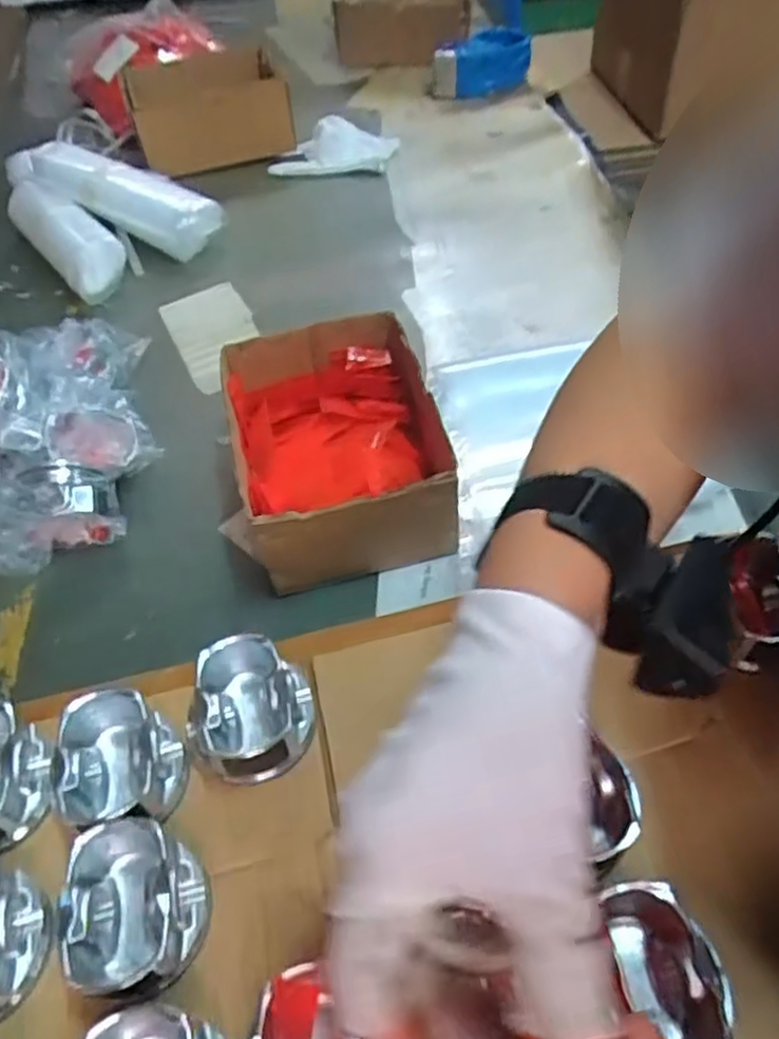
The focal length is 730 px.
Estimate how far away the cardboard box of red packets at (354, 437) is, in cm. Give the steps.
Opposite edges: (338, 319), (338, 579)
True span ≈ 21.0 cm
Span in pixels = 579 − 319 = 260 px
Distance = focal length × true span ÷ span in pixels = 730 × 21.0 ÷ 260 = 59.0 cm
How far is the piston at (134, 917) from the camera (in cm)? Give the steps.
Opposite edges: (128, 816), (128, 997)
True span ≈ 8.8 cm
Span in pixels = 997 − 816 = 181 px
Distance = focal length × true span ÷ span in pixels = 730 × 8.8 ÷ 181 = 35.5 cm
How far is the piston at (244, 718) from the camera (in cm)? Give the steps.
Opposite edges: (250, 633), (250, 784)
True span ≈ 8.6 cm
Span in pixels = 784 − 633 = 151 px
Distance = focal length × true span ÷ span in pixels = 730 × 8.6 ÷ 151 = 41.6 cm
